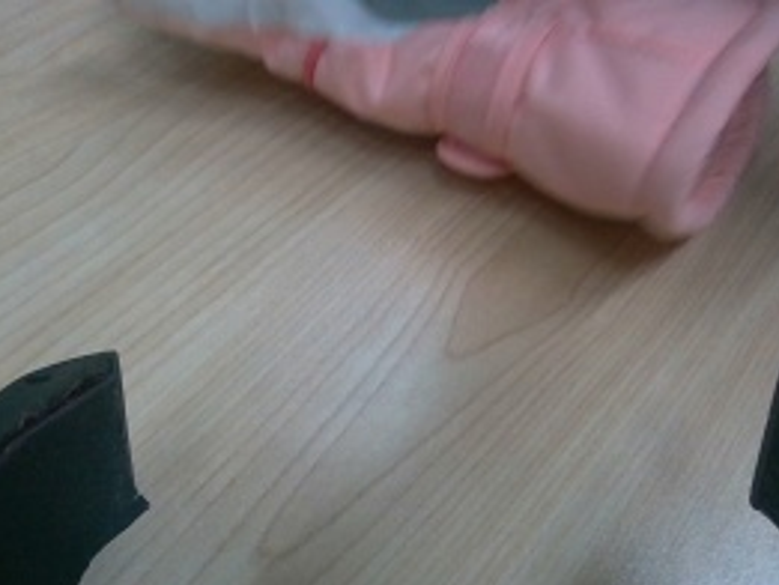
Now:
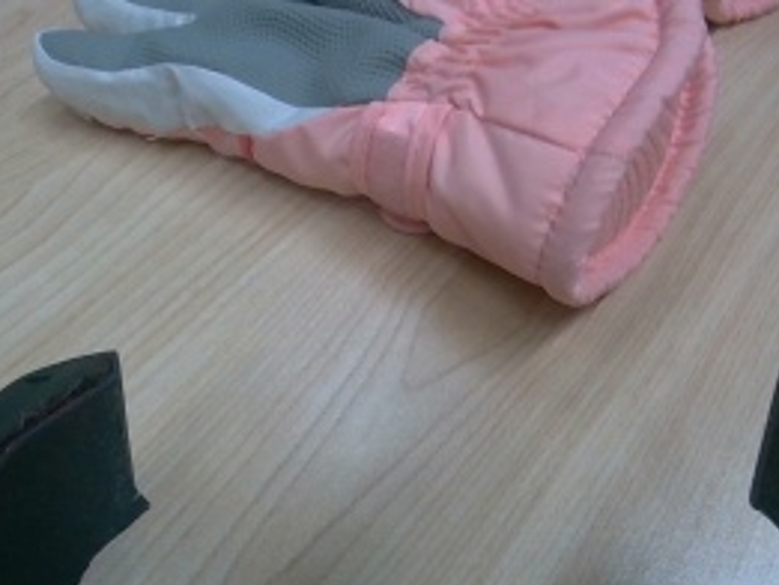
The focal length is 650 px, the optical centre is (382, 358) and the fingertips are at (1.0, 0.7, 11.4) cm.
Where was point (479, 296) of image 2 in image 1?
[539, 256]
